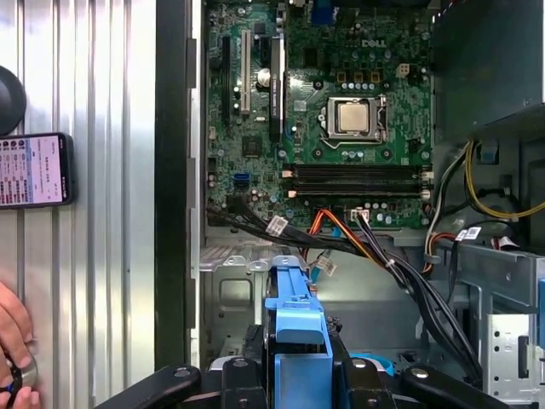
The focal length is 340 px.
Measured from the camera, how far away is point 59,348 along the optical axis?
377 mm

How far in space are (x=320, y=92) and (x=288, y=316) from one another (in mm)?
293

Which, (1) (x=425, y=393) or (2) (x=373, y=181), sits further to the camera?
(2) (x=373, y=181)

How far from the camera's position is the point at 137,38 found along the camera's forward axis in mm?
379

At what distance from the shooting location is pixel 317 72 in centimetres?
36.4

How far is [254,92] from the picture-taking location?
0.360 meters

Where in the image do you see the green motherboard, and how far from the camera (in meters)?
(324, 111), 0.363 meters

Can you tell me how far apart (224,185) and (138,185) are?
0.101 m

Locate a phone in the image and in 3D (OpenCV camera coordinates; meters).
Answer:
(34,170), at (-0.259, -0.041, 0.363)

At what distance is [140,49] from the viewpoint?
1.243 feet

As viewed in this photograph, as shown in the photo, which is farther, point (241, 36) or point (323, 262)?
point (241, 36)

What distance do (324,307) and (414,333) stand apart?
10.8 centimetres

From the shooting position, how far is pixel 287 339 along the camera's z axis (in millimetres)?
122

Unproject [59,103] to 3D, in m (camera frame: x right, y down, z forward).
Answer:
(-0.241, -0.119, 0.377)

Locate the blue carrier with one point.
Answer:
[295, 328]

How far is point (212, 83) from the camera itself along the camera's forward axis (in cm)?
36.2

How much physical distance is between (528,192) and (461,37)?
182mm

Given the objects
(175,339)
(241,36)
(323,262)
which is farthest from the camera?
(241,36)

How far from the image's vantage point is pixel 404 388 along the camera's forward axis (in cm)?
10.4

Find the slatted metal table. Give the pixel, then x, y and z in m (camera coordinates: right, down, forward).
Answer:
[102,299], at (-0.192, 0.103, 0.378)

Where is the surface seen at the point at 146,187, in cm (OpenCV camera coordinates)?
(-14.3, -2.3, 37.9)
